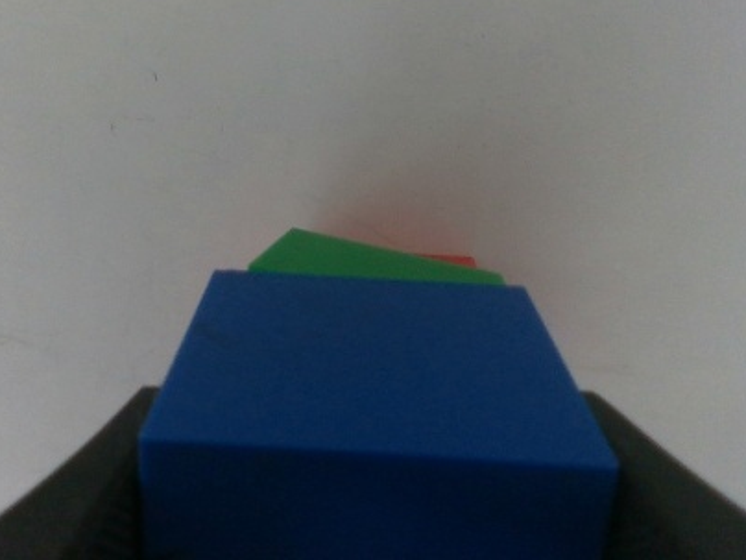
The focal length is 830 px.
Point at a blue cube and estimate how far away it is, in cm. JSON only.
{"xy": [370, 429], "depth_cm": 9.7}
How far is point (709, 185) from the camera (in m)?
0.23
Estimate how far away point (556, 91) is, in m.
0.23
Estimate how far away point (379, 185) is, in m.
0.24
